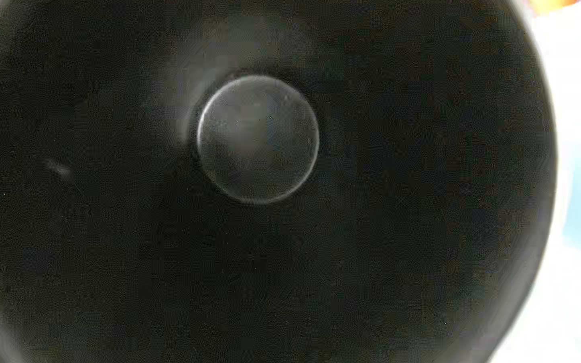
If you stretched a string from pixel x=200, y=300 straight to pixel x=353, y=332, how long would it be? Approx. 4.0 cm
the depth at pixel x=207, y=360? Approx. 5.8 cm
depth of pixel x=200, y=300 Approx. 7.3 cm
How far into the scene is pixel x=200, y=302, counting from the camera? Approx. 7.2 cm
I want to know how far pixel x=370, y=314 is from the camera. Approx. 6.4 cm
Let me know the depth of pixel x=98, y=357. Approx. 4.7 cm
